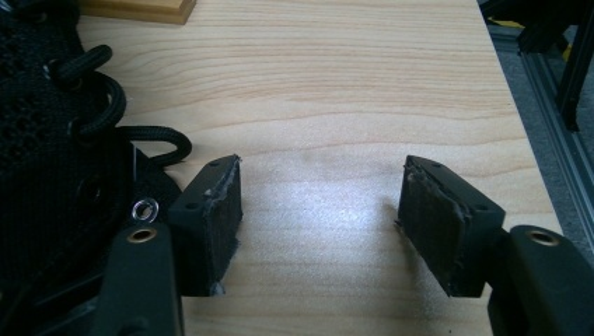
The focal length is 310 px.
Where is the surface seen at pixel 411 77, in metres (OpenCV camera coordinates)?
(0.054, -0.043, 0.141)

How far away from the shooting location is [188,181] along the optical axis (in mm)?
113

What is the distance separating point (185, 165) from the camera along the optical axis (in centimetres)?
11.6

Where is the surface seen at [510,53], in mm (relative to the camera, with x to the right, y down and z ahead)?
(699, -375, 981)

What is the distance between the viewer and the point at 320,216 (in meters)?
0.108

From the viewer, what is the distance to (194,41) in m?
0.150

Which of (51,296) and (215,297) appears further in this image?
(215,297)

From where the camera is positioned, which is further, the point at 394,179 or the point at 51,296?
the point at 394,179

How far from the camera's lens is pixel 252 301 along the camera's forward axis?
0.094 metres

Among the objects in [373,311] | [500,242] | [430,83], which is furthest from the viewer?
[430,83]

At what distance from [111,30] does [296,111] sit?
0.353 ft

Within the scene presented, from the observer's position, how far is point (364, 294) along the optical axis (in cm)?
9.6

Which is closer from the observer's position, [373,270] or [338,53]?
[373,270]

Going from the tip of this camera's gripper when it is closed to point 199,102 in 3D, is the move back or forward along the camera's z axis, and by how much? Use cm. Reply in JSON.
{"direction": "forward", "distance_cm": 1.9}

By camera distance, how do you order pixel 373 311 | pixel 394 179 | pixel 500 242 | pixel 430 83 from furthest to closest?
pixel 430 83 → pixel 394 179 → pixel 373 311 → pixel 500 242

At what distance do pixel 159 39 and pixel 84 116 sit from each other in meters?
0.080

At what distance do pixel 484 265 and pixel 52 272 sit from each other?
0.347 feet

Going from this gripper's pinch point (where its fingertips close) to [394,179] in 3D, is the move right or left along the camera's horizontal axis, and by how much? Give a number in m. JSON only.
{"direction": "right", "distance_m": 0.028}

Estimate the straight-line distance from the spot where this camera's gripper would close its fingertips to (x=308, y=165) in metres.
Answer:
0.011

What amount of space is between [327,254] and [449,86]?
3.84 inches

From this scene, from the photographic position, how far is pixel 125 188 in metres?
0.103

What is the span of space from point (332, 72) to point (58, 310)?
129 mm

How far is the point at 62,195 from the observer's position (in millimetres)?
81

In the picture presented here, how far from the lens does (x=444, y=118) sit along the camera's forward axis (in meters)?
0.130

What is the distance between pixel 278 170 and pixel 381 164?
1.59 inches

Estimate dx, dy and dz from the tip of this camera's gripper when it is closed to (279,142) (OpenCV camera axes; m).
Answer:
(-0.016, -0.019, 0.010)

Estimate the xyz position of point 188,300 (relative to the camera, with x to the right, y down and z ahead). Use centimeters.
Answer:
(-3.3, 4.0, 9.2)
